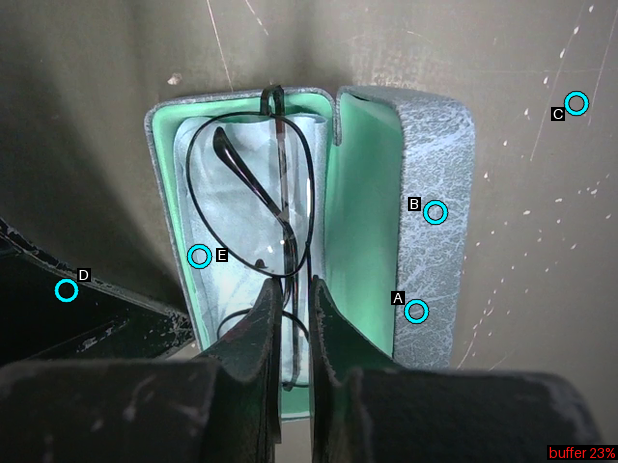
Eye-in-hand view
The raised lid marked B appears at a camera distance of 9.1cm.
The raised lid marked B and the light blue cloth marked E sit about 10.0cm from each other.
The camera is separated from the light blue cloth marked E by 15.6cm.
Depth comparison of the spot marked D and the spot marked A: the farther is the spot marked D.
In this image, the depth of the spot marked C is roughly 16.0cm.
